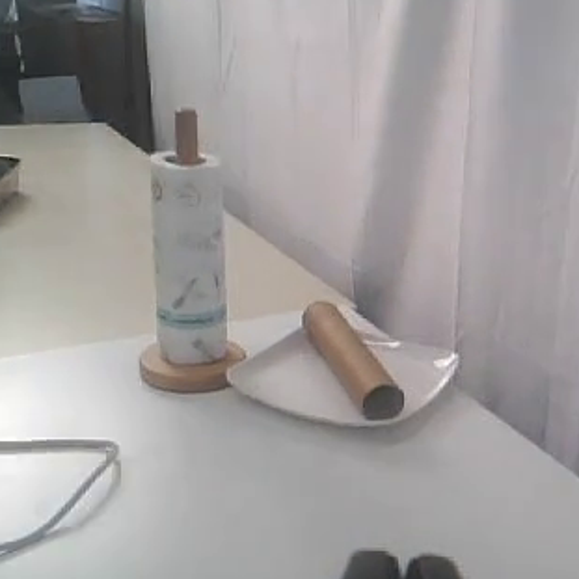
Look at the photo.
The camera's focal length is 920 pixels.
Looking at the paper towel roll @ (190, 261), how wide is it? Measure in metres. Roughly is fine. 0.07 metres.
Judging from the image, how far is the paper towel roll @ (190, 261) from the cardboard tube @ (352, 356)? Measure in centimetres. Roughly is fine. 21 centimetres.
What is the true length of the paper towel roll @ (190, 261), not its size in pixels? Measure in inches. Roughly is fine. 9 inches.
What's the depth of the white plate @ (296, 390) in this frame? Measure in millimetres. 1067 millimetres.
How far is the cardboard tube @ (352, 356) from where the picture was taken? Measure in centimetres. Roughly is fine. 106 centimetres.
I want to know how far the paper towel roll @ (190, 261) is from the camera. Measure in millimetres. 1008 millimetres.
